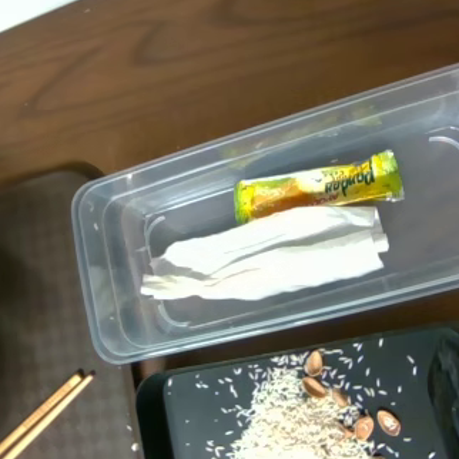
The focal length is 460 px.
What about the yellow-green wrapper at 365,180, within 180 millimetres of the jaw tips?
no
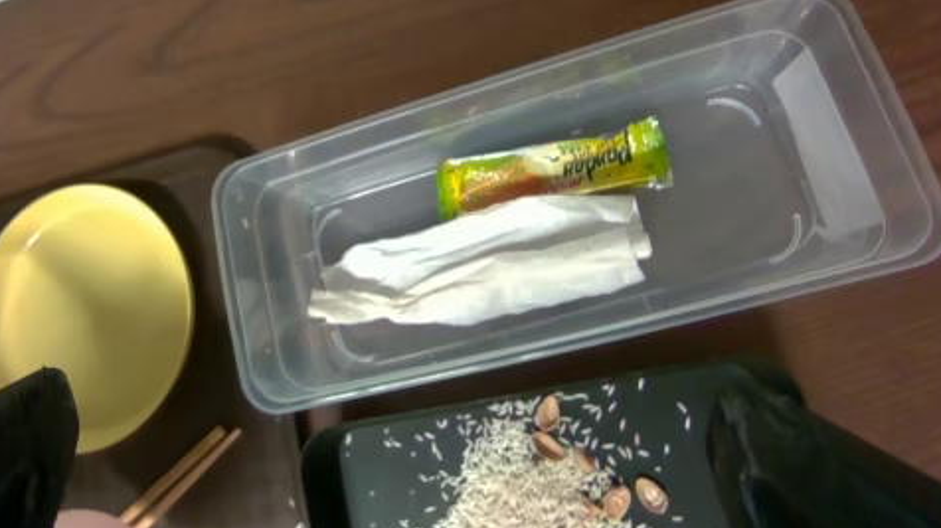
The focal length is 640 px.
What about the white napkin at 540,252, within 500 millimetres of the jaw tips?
yes
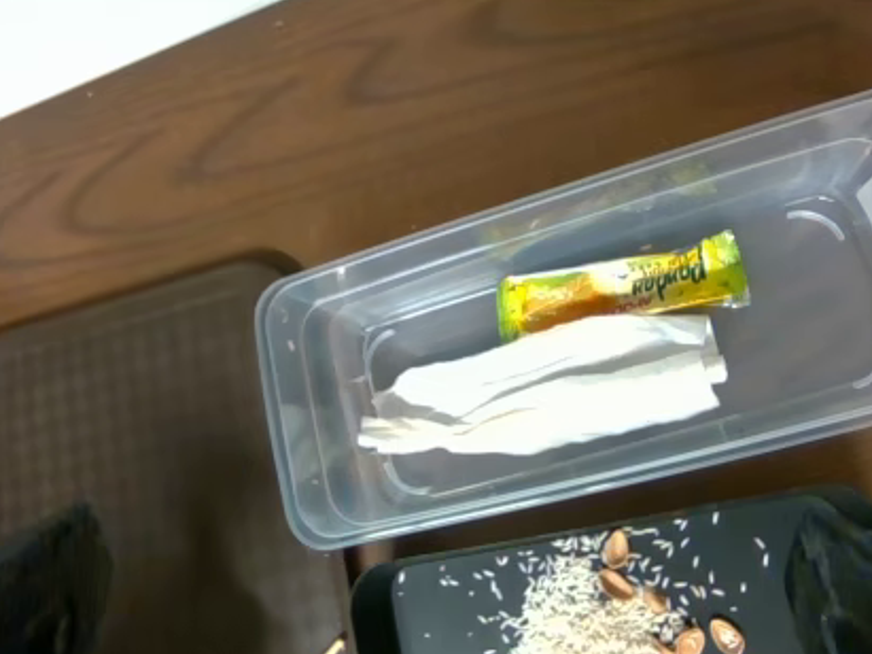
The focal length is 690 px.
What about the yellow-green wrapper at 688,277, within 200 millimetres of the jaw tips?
no
